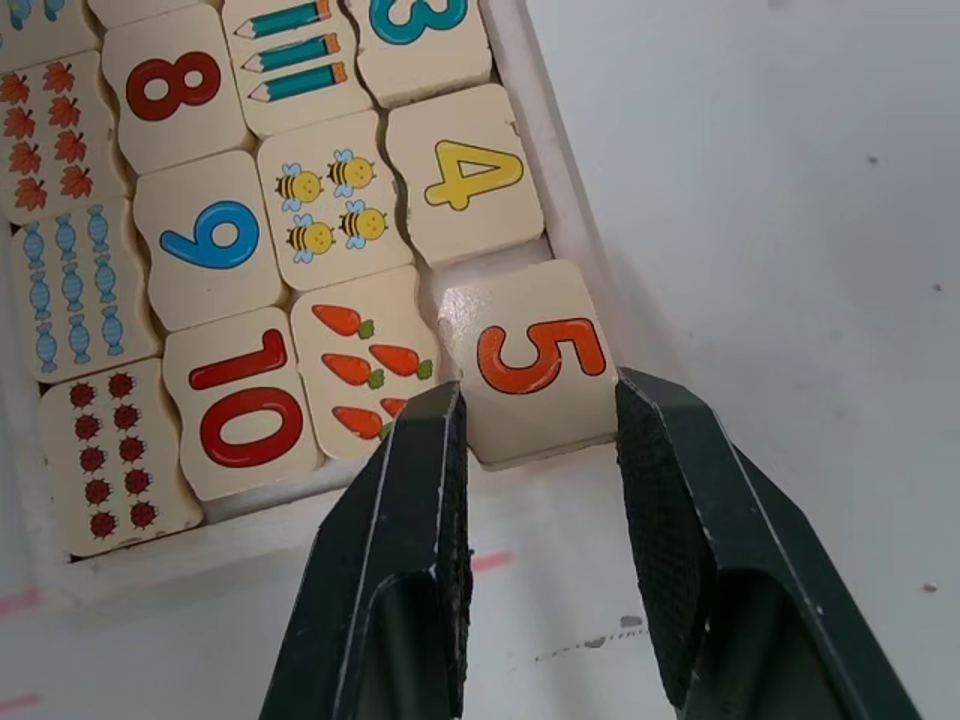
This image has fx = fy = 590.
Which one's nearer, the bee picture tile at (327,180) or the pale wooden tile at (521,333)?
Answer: pale wooden tile
